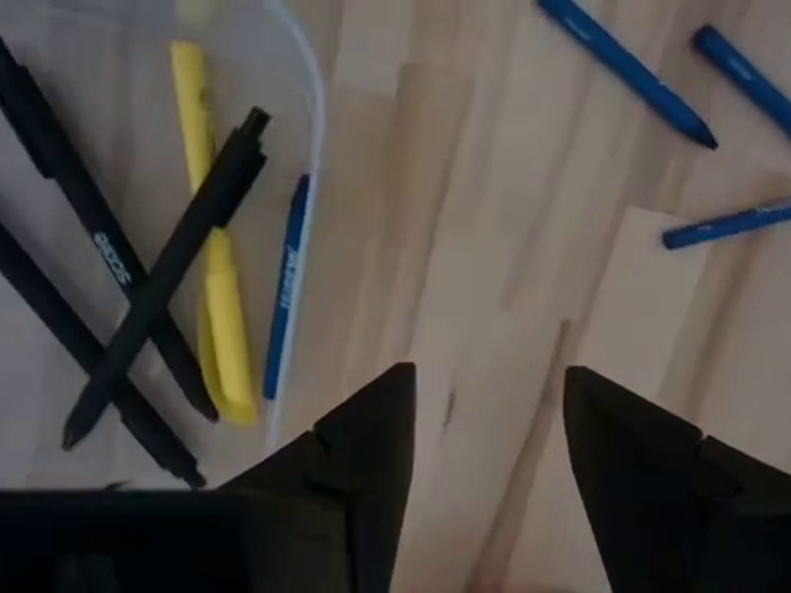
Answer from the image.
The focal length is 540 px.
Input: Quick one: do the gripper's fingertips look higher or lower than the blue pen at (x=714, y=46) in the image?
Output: Lower.
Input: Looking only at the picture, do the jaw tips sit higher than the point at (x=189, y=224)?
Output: No.
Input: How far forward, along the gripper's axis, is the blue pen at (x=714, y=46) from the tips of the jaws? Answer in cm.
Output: Around 11.5 cm.
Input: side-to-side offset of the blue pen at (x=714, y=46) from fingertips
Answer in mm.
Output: 85 mm right.
